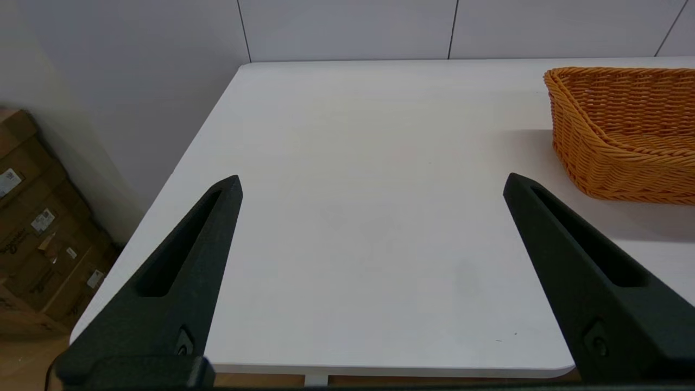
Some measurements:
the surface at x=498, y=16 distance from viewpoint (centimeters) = 63
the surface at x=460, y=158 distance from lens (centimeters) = 47
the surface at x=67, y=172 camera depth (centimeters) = 89
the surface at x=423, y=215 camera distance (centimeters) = 39
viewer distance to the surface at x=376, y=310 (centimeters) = 31
